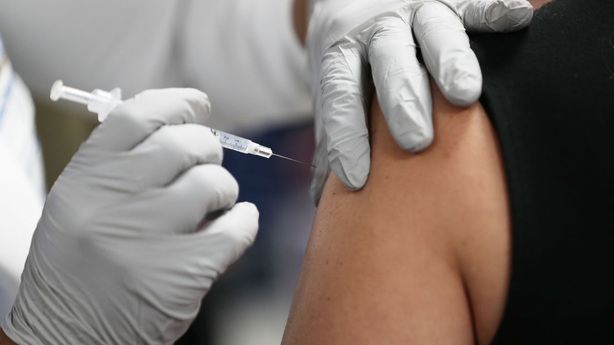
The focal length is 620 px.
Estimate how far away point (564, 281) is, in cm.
20.9
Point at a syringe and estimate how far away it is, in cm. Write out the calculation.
Pixel: (114, 98)
Edges: (52, 87), (311, 165)
Size in pixels = sqrt((311 - 52)^2 + (165 - 87)^2) = 270 px
Actual size: about 11.6 cm
Distance from the camera = focal length * actual size / size in pixels = 620 * 11.6 / 270 = 26.6 cm
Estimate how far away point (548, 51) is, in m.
0.23
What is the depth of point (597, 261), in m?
0.21
